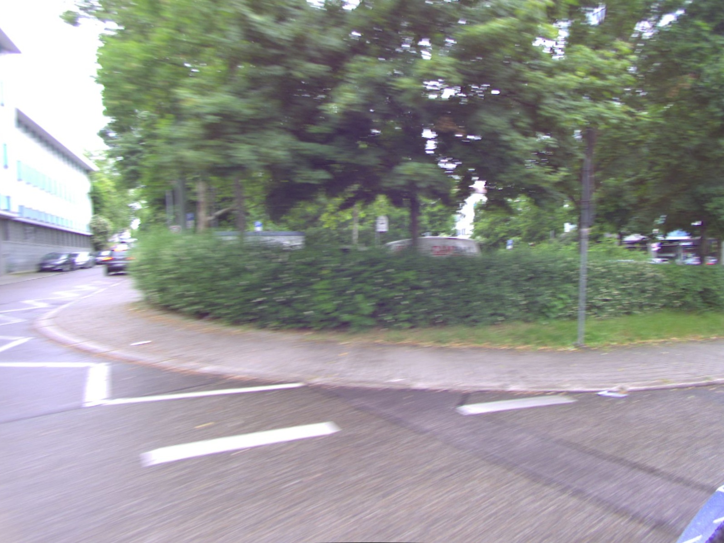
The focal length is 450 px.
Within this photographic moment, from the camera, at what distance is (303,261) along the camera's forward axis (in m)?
7.93

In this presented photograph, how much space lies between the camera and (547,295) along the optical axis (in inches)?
368

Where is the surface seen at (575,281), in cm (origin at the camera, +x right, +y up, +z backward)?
(472, -20, -982)

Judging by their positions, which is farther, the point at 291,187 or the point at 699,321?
the point at 699,321

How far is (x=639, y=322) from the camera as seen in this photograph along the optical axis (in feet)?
30.5

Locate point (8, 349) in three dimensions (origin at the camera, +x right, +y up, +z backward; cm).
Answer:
(-552, -117, -715)

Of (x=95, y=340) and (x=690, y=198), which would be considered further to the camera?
(x=690, y=198)

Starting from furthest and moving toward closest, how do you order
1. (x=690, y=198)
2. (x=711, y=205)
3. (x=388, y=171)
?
(x=690, y=198) → (x=711, y=205) → (x=388, y=171)

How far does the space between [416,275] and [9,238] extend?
36121mm

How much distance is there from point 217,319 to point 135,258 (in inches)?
120

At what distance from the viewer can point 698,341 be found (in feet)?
28.6

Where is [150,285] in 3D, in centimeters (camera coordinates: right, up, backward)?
(-479, -30, -1032)

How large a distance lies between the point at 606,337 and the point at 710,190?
5324mm

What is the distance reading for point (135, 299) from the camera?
43.9 ft

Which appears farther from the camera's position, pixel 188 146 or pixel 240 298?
pixel 240 298

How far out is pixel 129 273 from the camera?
36.7ft

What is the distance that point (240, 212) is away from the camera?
1166 centimetres

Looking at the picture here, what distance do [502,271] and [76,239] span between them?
53.8m

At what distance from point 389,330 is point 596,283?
5159 millimetres

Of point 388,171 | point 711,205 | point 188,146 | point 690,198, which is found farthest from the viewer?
point 690,198

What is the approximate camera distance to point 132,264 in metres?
11.3

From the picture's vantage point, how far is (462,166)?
280 inches

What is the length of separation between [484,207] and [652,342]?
4.71 m
